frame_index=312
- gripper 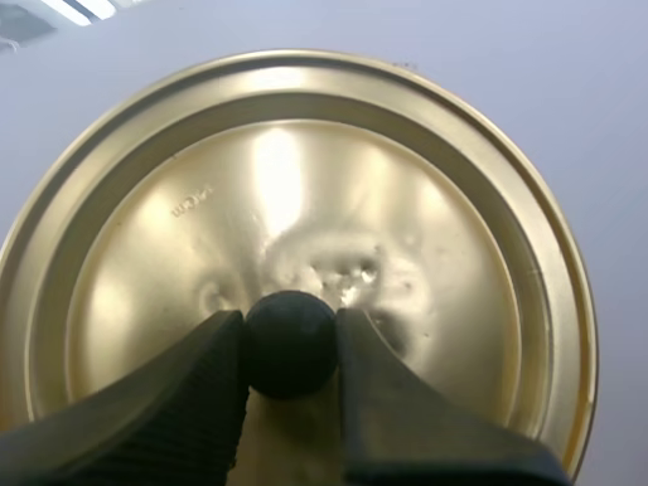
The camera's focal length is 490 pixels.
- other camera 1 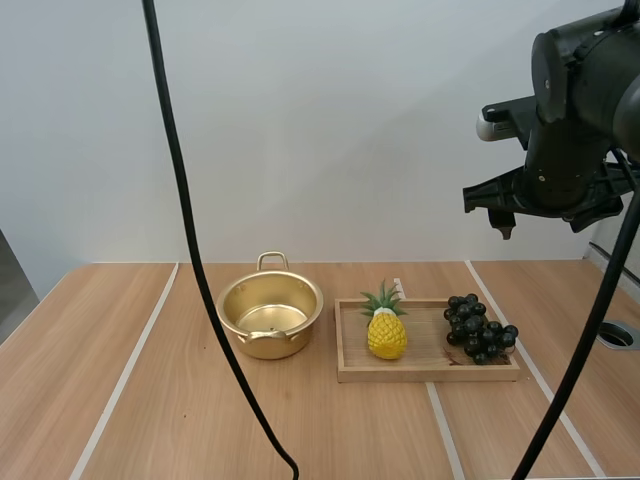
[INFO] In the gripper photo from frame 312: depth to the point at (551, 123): 39 cm.
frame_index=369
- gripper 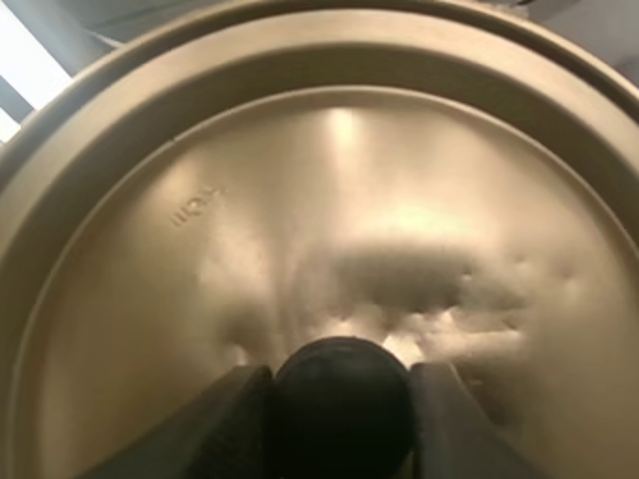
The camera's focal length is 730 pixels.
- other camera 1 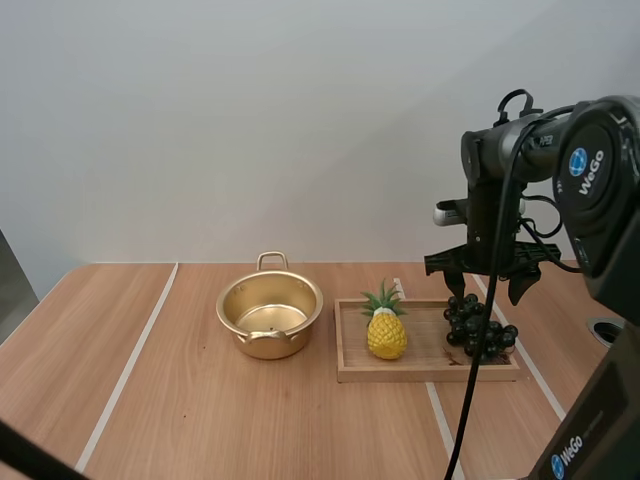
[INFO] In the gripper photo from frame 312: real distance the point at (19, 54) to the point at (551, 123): 42 cm.
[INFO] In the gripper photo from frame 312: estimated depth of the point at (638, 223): 41 cm.
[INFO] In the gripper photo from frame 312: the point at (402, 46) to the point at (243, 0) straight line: 13 cm.
